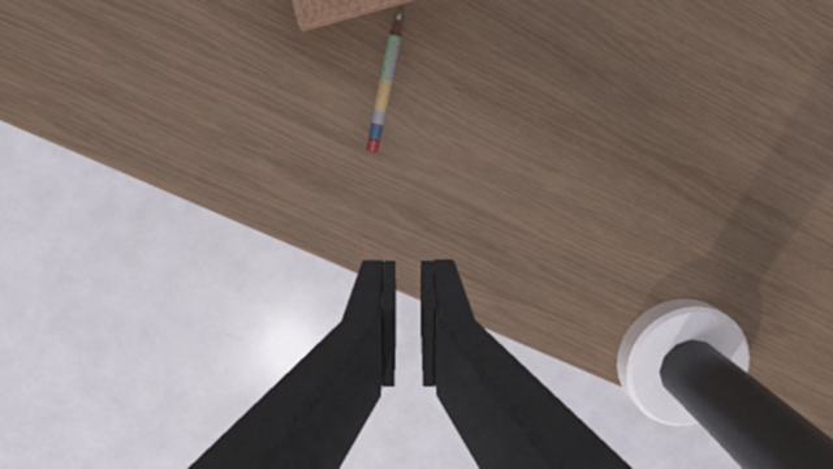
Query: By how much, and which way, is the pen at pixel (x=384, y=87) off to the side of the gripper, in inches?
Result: 0.6 inches to the left
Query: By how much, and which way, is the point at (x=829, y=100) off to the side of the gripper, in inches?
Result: 11.3 inches to the right
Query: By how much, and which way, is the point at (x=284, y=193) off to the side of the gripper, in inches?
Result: 3.1 inches to the left
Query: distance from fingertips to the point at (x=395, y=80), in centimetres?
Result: roughly 30.6 centimetres
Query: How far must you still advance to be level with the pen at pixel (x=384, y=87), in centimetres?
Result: roughly 29.7 centimetres
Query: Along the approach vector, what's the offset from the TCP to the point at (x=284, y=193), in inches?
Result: roughly 11.5 inches
